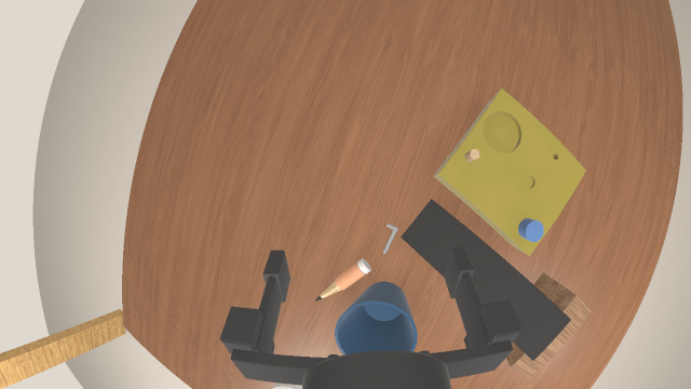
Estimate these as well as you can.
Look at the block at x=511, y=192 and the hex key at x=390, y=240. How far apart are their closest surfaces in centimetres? 7.5
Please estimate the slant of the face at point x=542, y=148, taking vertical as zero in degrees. 90
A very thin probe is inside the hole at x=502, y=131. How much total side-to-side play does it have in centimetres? 4.5
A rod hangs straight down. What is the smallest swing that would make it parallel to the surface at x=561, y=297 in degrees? 0
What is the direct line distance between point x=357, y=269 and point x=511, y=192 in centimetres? 19.7
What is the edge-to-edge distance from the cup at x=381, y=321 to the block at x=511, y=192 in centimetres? 12.4
